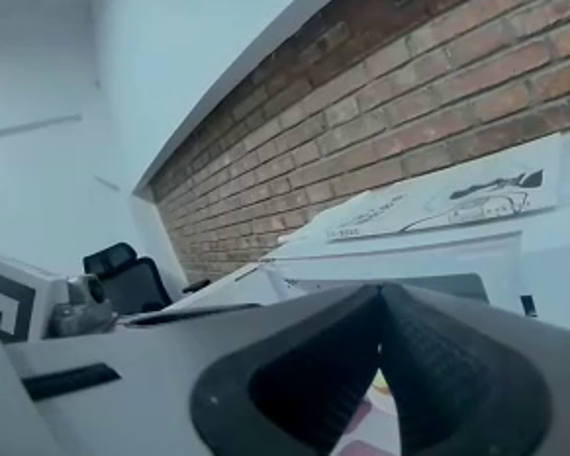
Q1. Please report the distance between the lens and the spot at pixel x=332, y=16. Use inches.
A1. 22.5in

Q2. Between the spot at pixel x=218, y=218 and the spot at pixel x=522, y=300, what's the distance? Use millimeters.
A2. 1405mm

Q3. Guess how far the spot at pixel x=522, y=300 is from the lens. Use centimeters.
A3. 17.5cm

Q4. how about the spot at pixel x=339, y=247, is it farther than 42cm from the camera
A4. no

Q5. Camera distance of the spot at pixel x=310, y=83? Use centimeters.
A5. 71.1cm

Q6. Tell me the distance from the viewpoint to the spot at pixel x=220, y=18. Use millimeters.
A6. 688mm

